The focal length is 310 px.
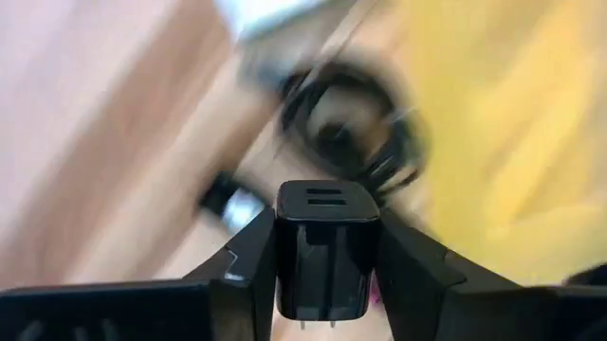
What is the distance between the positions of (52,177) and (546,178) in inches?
15.08

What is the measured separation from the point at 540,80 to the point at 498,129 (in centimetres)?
5.7

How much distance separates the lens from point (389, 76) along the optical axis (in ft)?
0.75

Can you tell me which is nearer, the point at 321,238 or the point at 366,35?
the point at 321,238

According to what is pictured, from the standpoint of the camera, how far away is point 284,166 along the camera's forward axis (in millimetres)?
221

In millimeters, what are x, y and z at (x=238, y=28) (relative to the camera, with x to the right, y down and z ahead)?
(-44, -95, 201)

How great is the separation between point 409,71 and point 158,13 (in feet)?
0.58

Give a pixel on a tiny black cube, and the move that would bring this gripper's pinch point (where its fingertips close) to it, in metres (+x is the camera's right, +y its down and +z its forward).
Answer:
[322,248], offset (-0.005, 0.002, -0.023)

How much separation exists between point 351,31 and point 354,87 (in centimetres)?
3.9

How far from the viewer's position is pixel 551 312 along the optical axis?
0.121 ft

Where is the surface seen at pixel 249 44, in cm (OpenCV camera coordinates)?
(-3.7, -8.6, 20.5)

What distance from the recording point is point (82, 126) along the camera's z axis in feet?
0.62

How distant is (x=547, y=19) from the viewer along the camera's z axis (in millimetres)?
253

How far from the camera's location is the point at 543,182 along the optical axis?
27.3 centimetres

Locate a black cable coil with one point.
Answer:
[353,134]

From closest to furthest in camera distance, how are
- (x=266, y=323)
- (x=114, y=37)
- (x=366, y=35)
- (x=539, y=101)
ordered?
(x=266, y=323) < (x=114, y=37) < (x=366, y=35) < (x=539, y=101)

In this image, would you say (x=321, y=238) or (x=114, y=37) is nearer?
(x=321, y=238)

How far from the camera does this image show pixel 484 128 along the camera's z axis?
0.25m

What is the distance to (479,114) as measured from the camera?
0.25 metres
